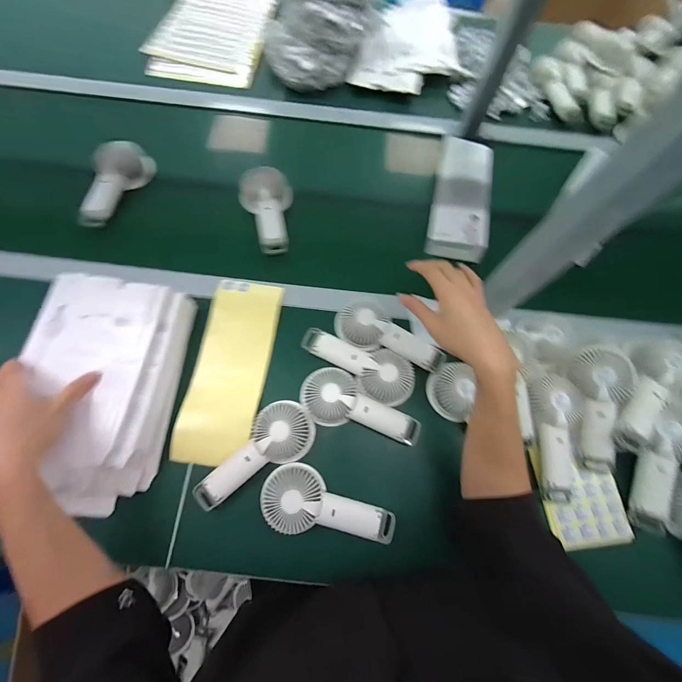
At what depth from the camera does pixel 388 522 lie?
0.429 m

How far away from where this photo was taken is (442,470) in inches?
18.73

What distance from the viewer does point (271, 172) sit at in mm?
585

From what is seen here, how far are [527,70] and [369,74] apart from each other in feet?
1.117

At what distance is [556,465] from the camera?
1.480 feet

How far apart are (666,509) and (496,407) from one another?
0.327 meters

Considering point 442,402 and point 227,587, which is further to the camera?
point 227,587

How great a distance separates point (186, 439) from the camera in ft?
1.536

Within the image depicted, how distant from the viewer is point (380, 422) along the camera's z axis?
1.520 ft

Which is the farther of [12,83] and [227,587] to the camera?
[227,587]

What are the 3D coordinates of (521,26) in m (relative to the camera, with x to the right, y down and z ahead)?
(0.285, -0.498, 0.498)

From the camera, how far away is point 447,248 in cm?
56.6

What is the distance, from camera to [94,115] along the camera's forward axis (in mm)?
666

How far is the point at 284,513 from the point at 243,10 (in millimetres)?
1116

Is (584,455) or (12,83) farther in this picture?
(12,83)

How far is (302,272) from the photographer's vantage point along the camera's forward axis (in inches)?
26.80

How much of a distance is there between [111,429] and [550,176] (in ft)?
2.694

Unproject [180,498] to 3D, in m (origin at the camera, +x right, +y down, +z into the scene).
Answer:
(-0.226, 0.222, 0.444)

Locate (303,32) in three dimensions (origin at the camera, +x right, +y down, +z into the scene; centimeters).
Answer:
(-7.7, -63.0, 64.3)

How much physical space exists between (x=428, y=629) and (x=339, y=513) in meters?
0.188

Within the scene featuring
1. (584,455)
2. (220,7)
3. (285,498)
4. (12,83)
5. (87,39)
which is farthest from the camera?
(220,7)

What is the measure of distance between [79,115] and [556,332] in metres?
1.002

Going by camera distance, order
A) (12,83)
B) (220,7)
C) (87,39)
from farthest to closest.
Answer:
(220,7) > (87,39) > (12,83)
